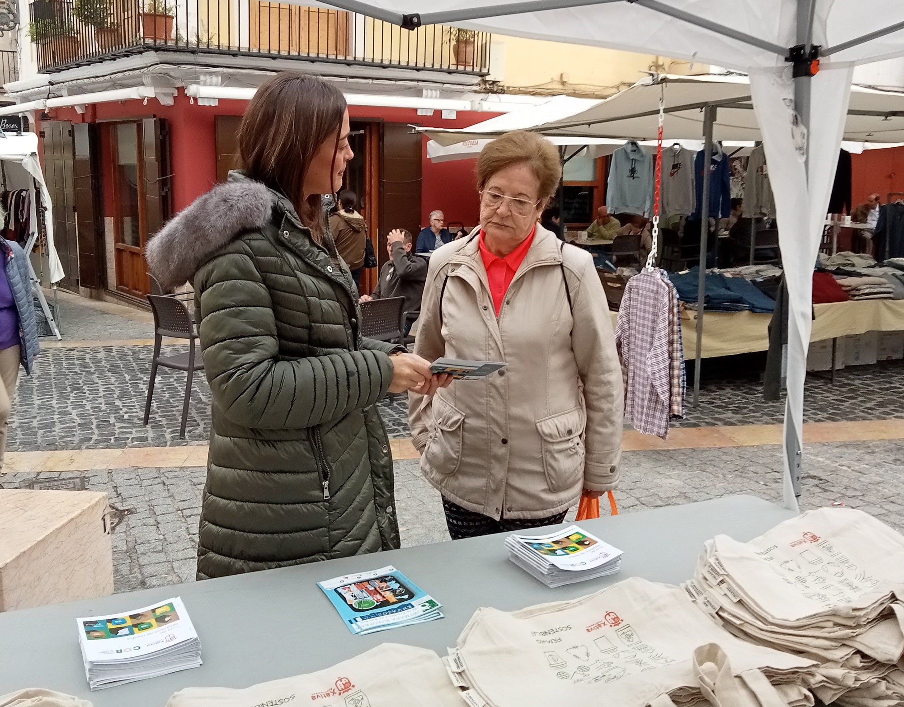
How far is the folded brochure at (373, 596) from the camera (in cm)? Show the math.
Edge pixels: (317, 584), (443, 617)
Real span ≈ 28.5 cm
Apparent span = √((443 - 317)² + (617 - 584)²) = 130 px
Focal length ≈ 840 px
Depth = focal length × real span / apparent span = 840 × 28.5 / 130 = 184.2 cm
